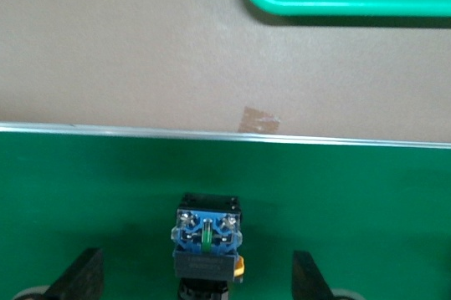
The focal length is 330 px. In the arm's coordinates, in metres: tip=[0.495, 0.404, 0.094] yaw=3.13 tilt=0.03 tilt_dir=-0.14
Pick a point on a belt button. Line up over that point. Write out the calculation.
Belt button: pixel (206, 244)
Where the gripper would land: (200, 258)
Offset right in the picture ≈ 0.004 m
Offset up in the picture ≈ 0.014 m
Picture right, in the arm's axes = (cos(yaw), sin(yaw)) = (cos(3.13), sin(3.13)) = (-1.000, 0.012)
Picture up, in the arm's axes = (-sin(yaw), cos(yaw)) = (-0.012, -1.000)
Move = offset right × picture right + offset up × picture up = 0.004 × (-1.000, 0.012) + 0.014 × (-0.012, -1.000) = (-0.004, -0.014) m
Target = tip + move = (0.495, 0.404) + (-0.004, -0.014) = (0.491, 0.390) m
Length of the move = √((-0.004)² + (-0.014)²) = 0.015 m
Lined up before moving (within 0.02 m)? 0.015 < 0.02, so yes
